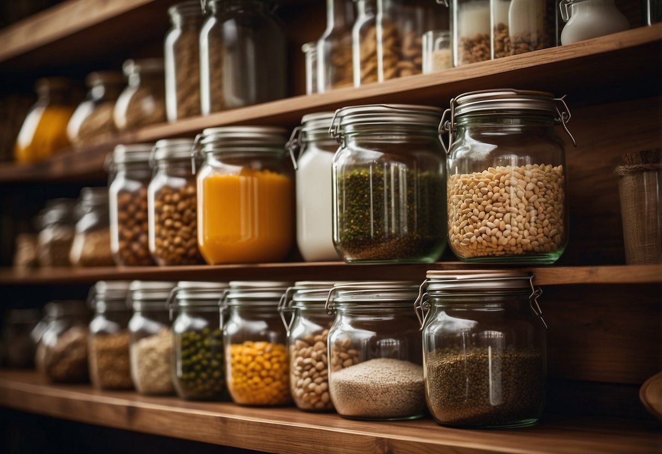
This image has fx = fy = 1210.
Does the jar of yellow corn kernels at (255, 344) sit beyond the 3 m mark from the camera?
No.
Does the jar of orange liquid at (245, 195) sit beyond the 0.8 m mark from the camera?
Yes.
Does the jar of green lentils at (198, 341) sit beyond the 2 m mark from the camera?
No.
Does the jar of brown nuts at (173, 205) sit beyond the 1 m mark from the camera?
Yes.
